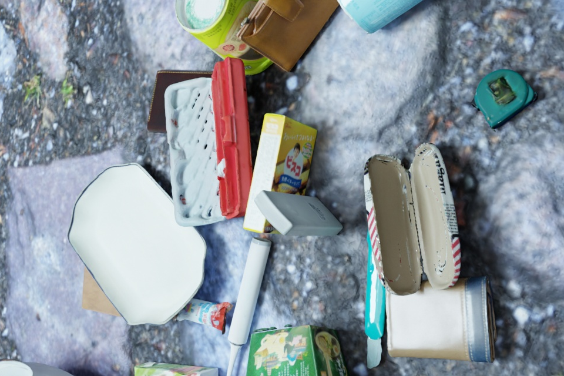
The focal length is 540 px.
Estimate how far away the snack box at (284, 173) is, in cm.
66.0
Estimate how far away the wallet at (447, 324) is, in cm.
59.2
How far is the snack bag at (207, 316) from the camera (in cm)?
74.3
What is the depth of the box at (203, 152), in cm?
70.7
